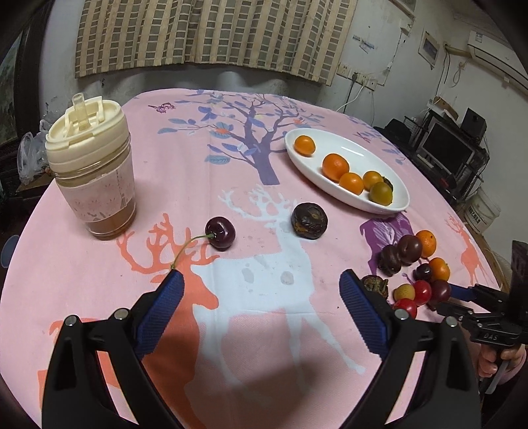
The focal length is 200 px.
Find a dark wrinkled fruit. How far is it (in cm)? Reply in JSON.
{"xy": [309, 220], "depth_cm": 21.6}
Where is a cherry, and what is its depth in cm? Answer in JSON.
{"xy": [220, 233], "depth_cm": 17.9}
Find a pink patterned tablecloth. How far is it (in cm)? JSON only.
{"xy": [231, 330], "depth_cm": 13.7}
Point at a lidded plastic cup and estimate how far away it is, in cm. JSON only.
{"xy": [91, 168], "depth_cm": 10.8}
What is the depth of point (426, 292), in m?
0.168
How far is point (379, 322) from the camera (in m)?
0.064
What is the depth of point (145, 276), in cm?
15.0
